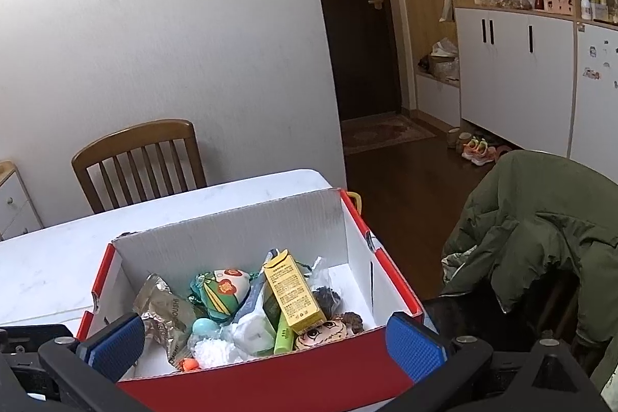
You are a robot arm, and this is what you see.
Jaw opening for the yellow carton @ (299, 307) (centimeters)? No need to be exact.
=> 3 cm
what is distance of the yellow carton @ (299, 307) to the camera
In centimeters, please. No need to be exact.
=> 34 cm
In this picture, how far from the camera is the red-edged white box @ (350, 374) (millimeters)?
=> 268 mm
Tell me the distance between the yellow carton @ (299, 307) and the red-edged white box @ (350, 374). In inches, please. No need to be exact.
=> 3 in
